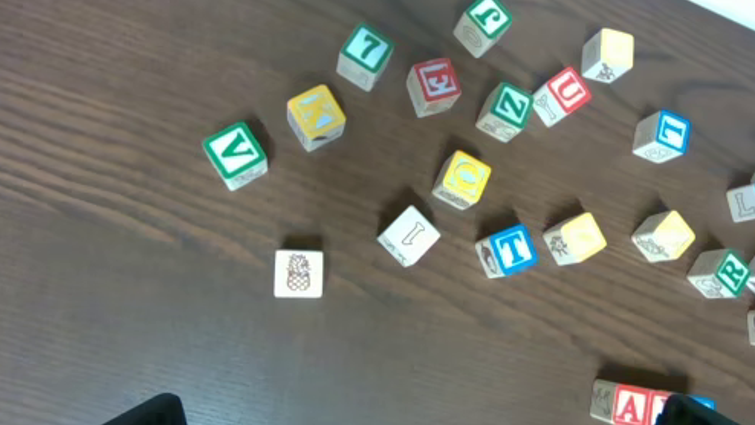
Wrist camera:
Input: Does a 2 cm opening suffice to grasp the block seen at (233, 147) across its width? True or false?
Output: false
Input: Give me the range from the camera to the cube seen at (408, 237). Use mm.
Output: Approximately 344 mm.
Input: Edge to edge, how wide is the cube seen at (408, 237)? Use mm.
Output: 33 mm or so.
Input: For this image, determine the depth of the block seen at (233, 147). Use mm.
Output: I'd say 322 mm.
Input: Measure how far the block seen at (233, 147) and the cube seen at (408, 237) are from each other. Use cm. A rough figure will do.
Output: Best guess: 13 cm.
